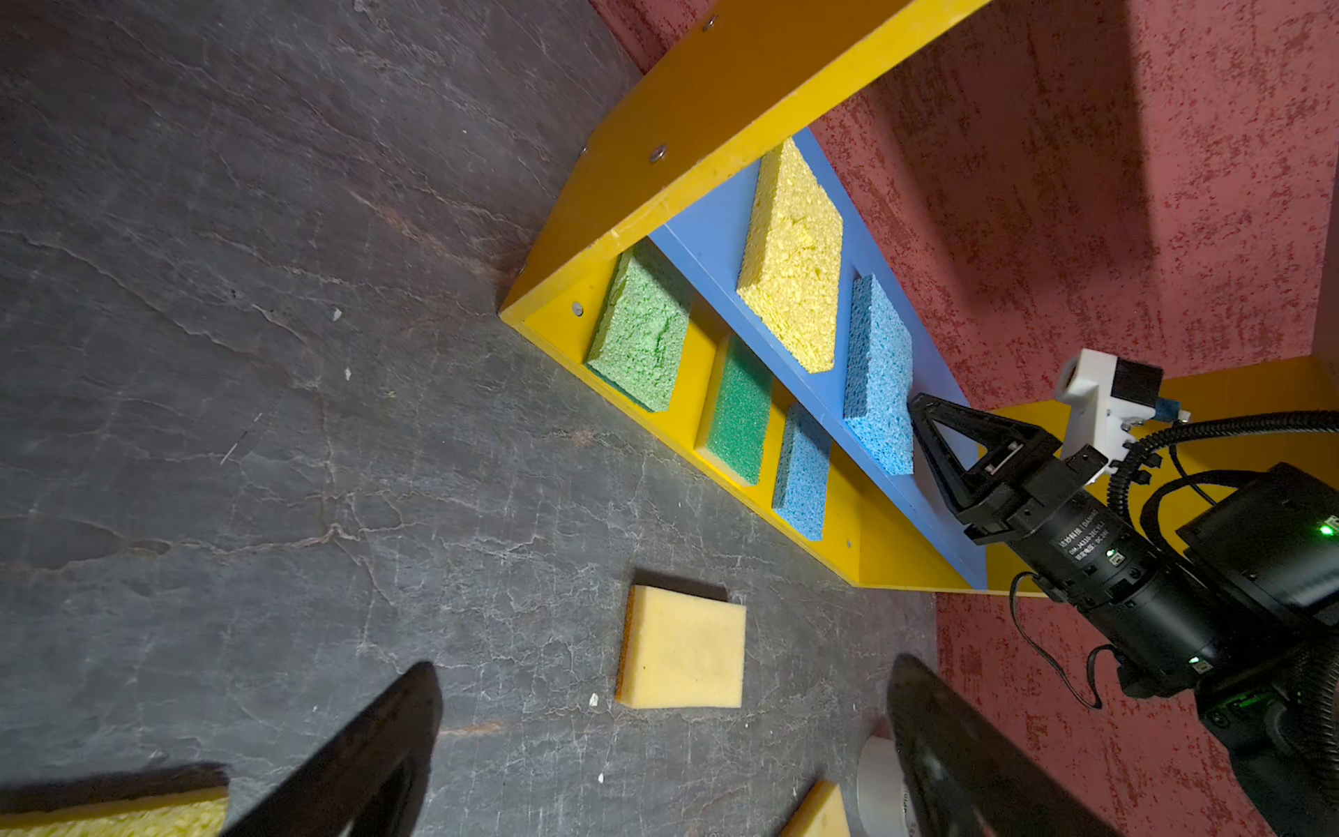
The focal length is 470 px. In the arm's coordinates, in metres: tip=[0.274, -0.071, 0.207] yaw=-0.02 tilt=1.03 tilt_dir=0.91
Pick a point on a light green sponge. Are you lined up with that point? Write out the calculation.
Light green sponge: at (634, 356)
Where the gripper would land, going straight down: (371, 619)
Error right in the picture ≈ 0.137 m
Error up in the picture ≈ 0.160 m
Picture right, in the arm's axes = (cos(yaw), sin(yaw)) = (cos(-0.02), sin(-0.02)) = (1.000, -0.020)
Picture up, in the arm's axes = (-sin(yaw), cos(yaw)) = (0.020, 1.000)
Move = error right × picture right + error up × picture up = 0.137 × (1.000, -0.020) + 0.160 × (0.020, 1.000) = (0.140, 0.157) m
Target = tip + move = (0.274, -0.071) + (0.140, 0.157) = (0.414, 0.086) m
Distance to move = √(0.140² + 0.157²) = 0.210 m
Lined up (within 0.02 m)? 0.210 ≥ 0.02, so no
